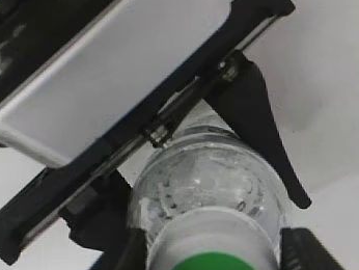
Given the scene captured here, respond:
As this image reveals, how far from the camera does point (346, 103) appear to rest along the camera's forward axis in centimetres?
27.6

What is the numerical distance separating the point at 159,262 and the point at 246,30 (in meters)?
0.131

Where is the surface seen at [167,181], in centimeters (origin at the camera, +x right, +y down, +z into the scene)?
(-0.4, 1.6, 16.8)

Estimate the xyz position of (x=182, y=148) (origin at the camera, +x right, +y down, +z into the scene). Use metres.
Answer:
(0.001, 0.005, 0.172)

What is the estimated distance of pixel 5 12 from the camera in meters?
0.184

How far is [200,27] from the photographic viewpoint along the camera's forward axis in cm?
12.9

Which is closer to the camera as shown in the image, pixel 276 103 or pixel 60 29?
pixel 60 29

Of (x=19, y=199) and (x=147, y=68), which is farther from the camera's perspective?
(x=19, y=199)

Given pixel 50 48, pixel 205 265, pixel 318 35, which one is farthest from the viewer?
pixel 318 35

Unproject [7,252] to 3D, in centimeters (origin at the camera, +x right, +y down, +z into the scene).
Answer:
(-6.9, 4.8, 21.2)

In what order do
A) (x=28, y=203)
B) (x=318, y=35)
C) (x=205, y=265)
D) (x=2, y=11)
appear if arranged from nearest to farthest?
(x=205, y=265) → (x=2, y=11) → (x=28, y=203) → (x=318, y=35)

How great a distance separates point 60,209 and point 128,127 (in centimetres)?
5.7

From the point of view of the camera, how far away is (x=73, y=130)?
12.8 centimetres

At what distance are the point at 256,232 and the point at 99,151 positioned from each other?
0.095 m

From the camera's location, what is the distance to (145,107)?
0.584ft

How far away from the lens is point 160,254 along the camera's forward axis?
10.8 centimetres

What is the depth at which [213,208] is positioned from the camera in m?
0.114

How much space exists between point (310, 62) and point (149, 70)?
170mm

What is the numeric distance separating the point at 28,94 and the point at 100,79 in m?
0.017

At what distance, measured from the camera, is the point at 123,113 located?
0.428 ft

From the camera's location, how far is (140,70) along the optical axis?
0.128 m

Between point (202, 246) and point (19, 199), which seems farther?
point (19, 199)

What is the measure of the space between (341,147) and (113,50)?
19.0 cm
